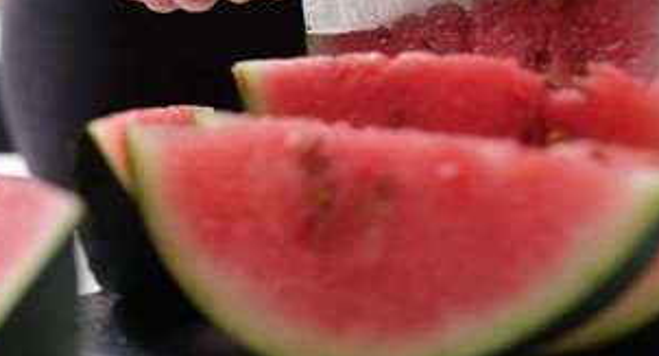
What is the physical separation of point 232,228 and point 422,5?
31 centimetres

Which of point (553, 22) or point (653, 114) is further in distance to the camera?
point (553, 22)

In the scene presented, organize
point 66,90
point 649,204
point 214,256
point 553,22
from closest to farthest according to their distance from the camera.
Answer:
point 649,204, point 214,256, point 553,22, point 66,90

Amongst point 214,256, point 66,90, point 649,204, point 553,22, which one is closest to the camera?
point 649,204

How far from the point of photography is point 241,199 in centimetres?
59

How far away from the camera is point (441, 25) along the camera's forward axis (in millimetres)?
843

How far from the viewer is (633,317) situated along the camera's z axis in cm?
57

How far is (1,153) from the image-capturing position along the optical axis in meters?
2.80

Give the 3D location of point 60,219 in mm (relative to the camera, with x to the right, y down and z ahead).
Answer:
(-108, 17, 514)

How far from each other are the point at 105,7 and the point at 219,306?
902mm

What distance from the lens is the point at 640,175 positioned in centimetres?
50

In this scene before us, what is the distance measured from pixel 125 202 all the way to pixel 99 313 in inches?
3.3

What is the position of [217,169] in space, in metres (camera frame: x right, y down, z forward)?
(-0.05, 0.00, 0.60)

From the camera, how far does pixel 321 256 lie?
1.86ft

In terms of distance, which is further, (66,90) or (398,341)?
(66,90)

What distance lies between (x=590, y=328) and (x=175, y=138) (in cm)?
22

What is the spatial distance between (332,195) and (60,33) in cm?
95

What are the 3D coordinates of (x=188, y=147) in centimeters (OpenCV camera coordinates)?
(-7, -1, 61)

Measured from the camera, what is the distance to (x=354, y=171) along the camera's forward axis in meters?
0.56

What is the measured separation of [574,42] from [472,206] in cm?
27

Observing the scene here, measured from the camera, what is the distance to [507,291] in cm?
53

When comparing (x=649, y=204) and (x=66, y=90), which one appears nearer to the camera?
(x=649, y=204)

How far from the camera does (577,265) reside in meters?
0.51
